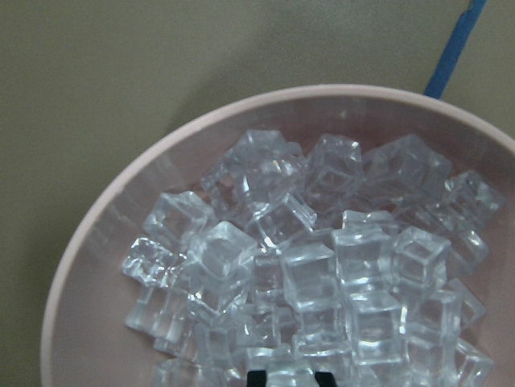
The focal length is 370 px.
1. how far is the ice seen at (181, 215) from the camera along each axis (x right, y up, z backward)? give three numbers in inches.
(-1.3, -0.4, -6.4)
